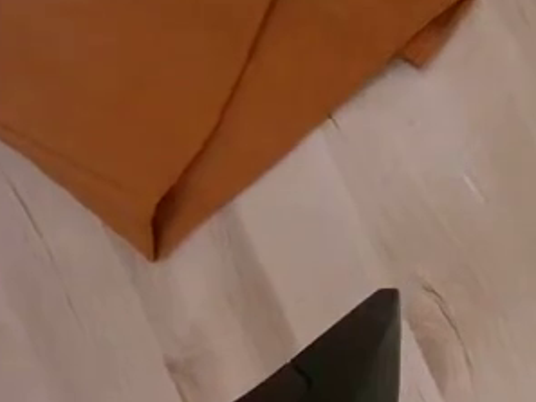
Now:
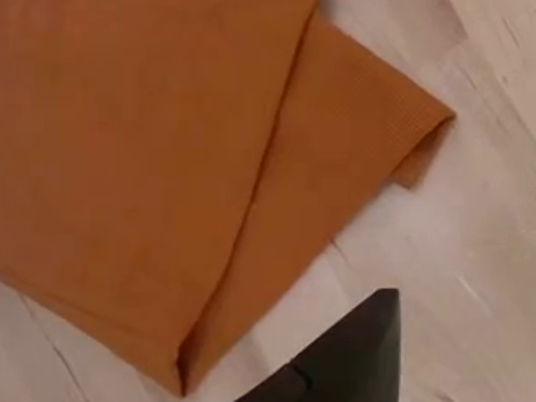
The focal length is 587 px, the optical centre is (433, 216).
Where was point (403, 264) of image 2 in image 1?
[403, 148]
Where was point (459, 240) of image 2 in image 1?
[463, 128]
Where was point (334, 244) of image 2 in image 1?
[332, 119]
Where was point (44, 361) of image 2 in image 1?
[5, 207]
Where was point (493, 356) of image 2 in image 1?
[484, 250]
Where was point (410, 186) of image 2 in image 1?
[420, 65]
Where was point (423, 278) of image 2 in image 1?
[422, 163]
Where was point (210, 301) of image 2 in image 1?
[192, 162]
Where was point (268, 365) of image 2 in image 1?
[248, 235]
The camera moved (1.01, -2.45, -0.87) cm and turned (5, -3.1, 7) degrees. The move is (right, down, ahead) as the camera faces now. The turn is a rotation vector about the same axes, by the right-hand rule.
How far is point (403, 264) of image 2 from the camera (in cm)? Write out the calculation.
In image 1: (403, 148)
Lens distortion: small
Without the rotation = (403, 148) rotated by (-5, 3.1, -7) degrees = (430, 202)
Shift in y = 202 - 264 = -62 px
Pixels from centre = 202 - 216 = -14 px
Depth = (focal length · move down - pixels from centre · move ahead) / shift = (587 · (-2.45) - (-14) · (-0.87)) / (-62) = (-1438.15 - 12.18) / (-62) = -1450.33 / (-62) = 23.4 cm
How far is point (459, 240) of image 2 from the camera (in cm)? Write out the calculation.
In image 1: (463, 128)
Lens distortion: small
Without the rotation = (463, 128) rotated by (-5, 3.1, -7) degrees = (487, 175)
Shift in y = 175 - 240 = -65 px
Pixels from centre = 175 - 216 = -41 px
Depth = (focal length · move down - pixels from centre · move ahead) / shift = (587 · (-2.45) - (-41) · (-0.87)) / (-65) = (-1438.15 - 35.67) / (-65) = -1473.82 / (-65) = 22.7 cm
